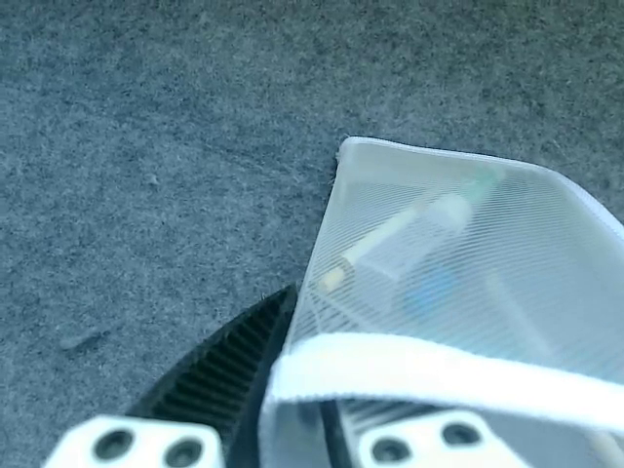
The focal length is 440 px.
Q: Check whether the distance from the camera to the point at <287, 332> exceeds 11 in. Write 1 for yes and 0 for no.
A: 0
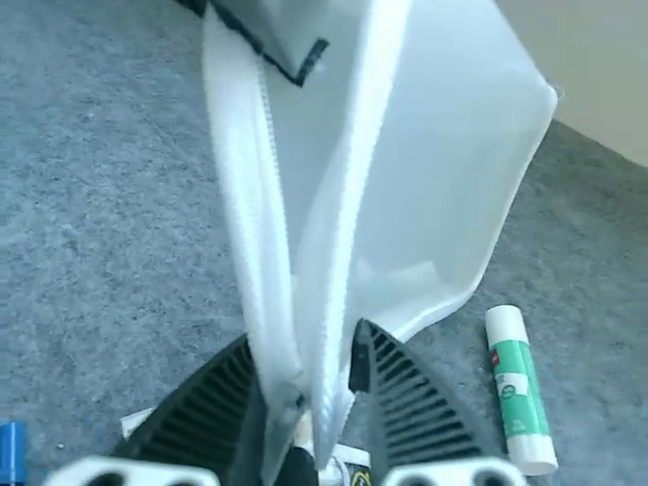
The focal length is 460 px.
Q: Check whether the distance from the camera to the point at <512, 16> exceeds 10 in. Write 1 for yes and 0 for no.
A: 1
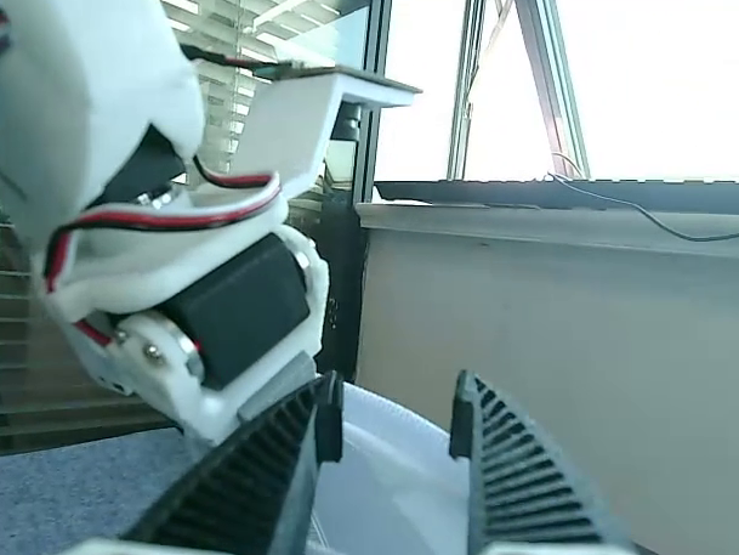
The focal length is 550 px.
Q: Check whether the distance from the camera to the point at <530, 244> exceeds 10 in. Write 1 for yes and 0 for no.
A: 1
